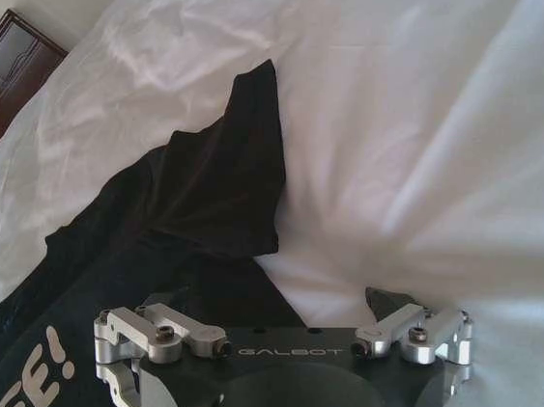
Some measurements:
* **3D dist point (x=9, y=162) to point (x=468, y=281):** 1059 millimeters.
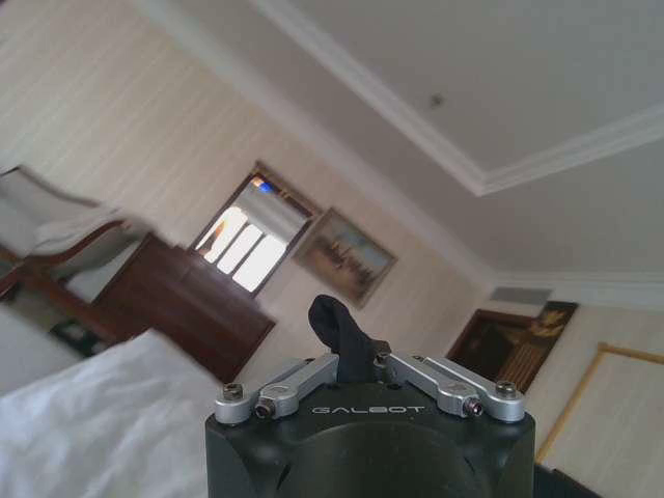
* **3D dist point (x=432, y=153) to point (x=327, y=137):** 1170 millimeters.
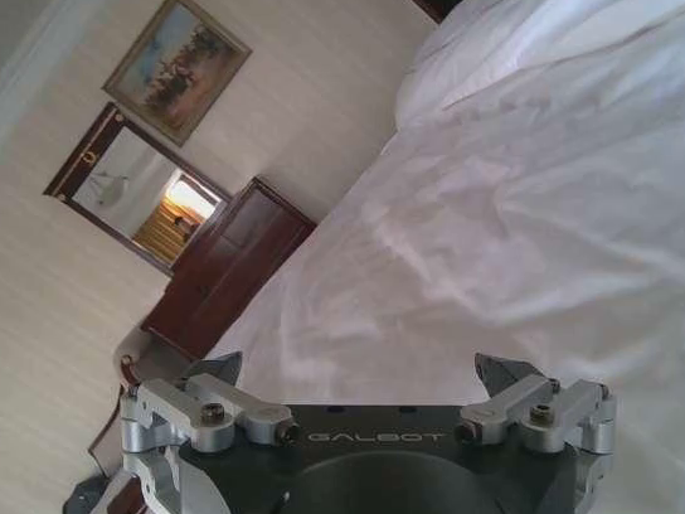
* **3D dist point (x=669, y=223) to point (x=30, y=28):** 3589 millimeters.
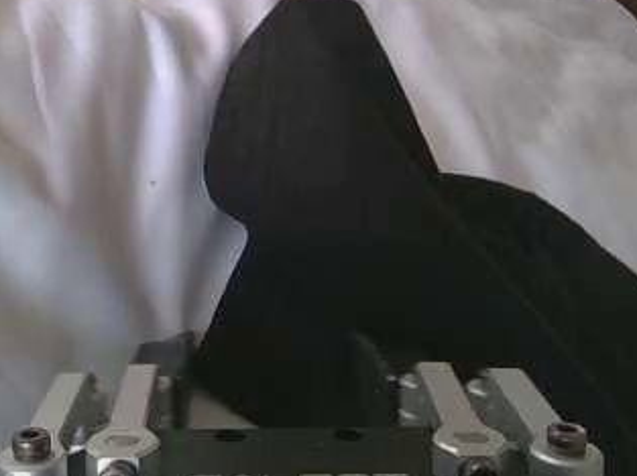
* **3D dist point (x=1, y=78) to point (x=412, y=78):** 259 millimeters.
